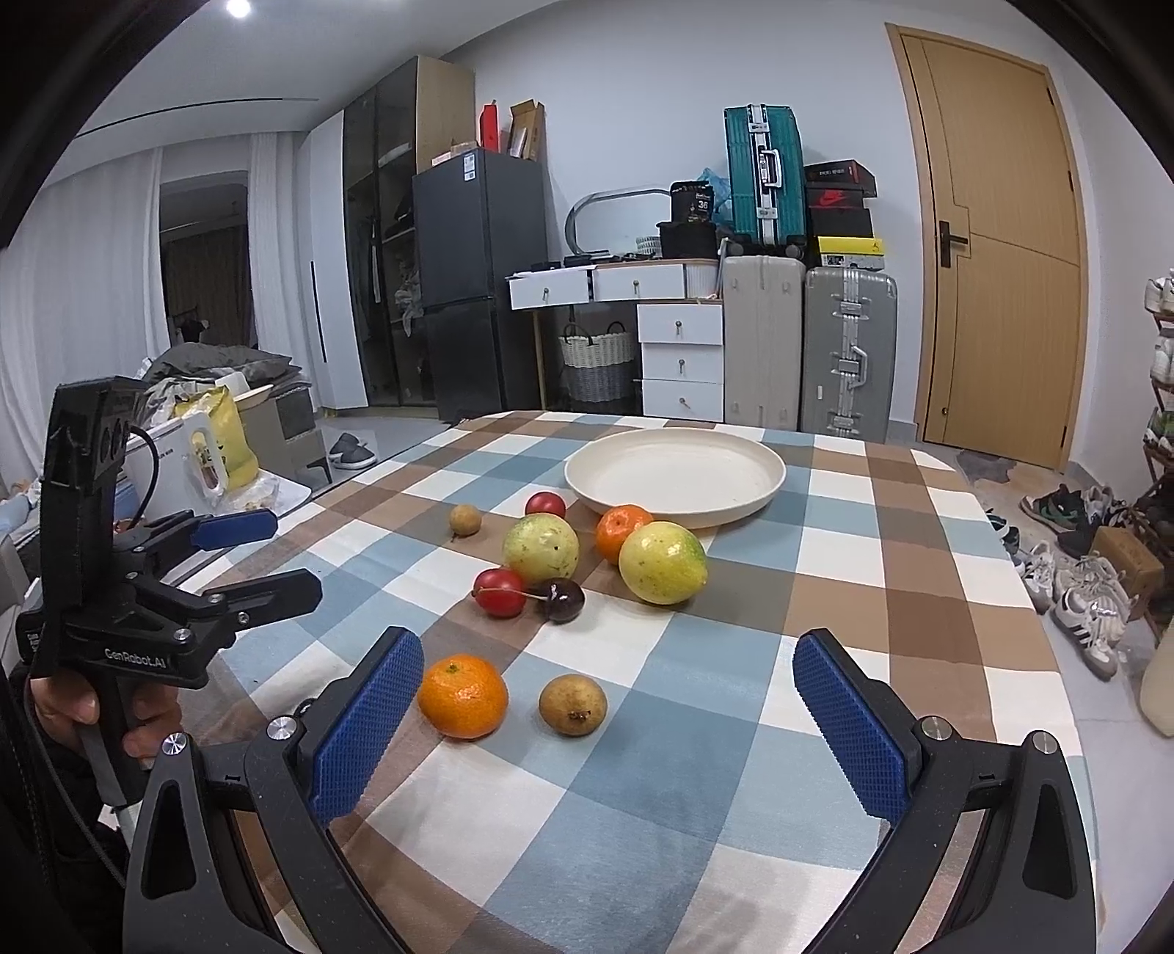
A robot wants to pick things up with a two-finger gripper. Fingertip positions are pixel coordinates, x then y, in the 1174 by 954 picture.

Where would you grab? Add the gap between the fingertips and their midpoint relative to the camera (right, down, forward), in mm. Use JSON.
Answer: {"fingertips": [[497, 555], [605, 598]], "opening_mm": 88, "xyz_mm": [-38, 41, 271]}

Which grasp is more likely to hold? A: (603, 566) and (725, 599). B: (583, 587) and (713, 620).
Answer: A

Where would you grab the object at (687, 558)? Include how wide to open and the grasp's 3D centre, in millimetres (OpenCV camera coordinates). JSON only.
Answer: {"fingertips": [[597, 588], [726, 573]], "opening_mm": 77, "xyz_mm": [32, 42, 260]}

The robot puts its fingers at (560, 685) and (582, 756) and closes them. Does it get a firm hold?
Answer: Yes

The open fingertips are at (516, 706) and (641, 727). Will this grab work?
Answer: Yes

